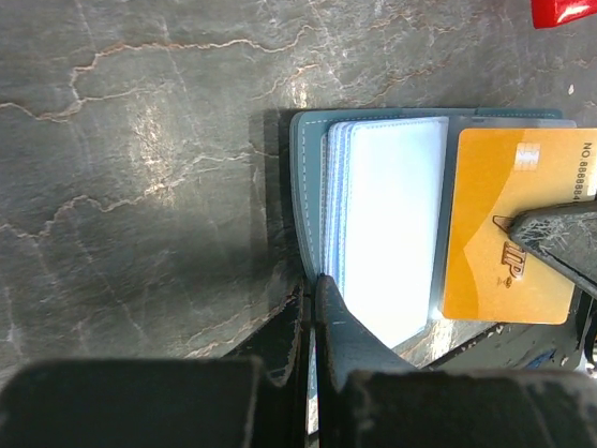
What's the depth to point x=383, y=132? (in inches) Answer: Roughly 5.8 inches
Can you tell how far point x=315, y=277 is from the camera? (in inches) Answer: Roughly 5.7 inches
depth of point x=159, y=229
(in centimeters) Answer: Roughly 12.2 centimeters
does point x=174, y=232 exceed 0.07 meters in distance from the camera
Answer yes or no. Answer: Yes
